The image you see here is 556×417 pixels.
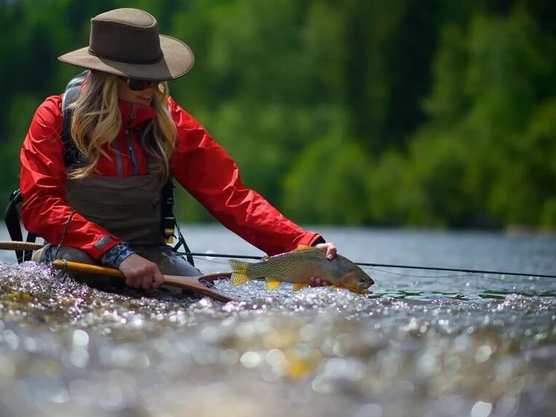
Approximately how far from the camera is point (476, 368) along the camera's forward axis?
347cm

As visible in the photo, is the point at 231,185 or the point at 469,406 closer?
the point at 469,406

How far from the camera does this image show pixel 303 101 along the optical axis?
175ft

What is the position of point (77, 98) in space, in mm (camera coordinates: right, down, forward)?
(-1211, -663, 5708)

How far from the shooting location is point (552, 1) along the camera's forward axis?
41.3m

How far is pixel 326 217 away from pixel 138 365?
36.9 metres

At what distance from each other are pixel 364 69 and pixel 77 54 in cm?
4470

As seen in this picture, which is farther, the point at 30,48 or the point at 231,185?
the point at 30,48

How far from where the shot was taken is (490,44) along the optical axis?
37309 mm

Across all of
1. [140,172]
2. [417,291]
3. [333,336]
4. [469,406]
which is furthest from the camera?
[417,291]

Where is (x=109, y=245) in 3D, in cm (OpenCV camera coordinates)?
(-95, 21, 538)

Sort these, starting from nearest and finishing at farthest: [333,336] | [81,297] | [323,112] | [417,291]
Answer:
[333,336], [81,297], [417,291], [323,112]

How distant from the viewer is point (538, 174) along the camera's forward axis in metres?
30.4

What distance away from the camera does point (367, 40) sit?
49.3 metres

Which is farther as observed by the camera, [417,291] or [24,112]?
[24,112]

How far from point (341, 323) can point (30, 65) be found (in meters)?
63.6

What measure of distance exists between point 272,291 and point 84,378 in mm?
3140

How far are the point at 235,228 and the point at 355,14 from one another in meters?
44.9

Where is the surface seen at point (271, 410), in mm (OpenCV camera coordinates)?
(-21, 638, 3027)

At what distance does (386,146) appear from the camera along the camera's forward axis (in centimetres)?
4571

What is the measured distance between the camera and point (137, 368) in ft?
10.9

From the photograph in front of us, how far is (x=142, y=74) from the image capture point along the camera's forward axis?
5556 mm

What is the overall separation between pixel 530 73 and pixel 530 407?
1395 inches
